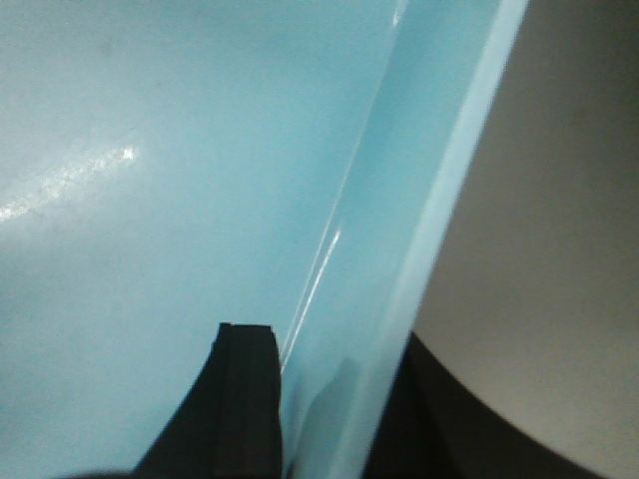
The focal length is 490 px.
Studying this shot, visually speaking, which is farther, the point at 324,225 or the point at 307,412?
the point at 324,225

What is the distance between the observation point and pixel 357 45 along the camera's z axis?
0.561 feet

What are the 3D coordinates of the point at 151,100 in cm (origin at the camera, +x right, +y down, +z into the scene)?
(-5.5, -4.0, 16.3)

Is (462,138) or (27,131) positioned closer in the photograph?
(462,138)

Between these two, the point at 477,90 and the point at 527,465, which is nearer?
the point at 527,465

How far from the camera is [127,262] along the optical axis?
0.162 m

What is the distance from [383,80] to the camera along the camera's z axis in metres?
0.170

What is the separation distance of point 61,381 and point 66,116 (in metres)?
0.084

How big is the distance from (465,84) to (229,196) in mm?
89

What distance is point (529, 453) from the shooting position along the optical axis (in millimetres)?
68

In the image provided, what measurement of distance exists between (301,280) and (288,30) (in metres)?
0.085

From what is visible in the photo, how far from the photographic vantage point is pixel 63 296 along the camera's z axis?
6.25 inches

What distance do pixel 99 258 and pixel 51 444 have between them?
59 millimetres

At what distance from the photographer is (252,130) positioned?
6.57 inches

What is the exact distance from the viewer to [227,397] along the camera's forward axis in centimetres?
8.4

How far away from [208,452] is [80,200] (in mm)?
116

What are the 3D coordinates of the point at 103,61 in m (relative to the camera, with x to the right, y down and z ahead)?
(-0.070, -0.053, 0.161)

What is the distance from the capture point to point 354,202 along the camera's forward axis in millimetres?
158

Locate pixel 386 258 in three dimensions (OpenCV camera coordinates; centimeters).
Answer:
(1.5, 0.8, 11.1)

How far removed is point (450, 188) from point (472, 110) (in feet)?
0.056

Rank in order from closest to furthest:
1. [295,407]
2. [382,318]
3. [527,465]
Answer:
[527,465]
[382,318]
[295,407]

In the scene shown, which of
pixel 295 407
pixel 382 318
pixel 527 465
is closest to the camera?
pixel 527 465

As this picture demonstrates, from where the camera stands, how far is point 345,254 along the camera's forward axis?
0.493 feet
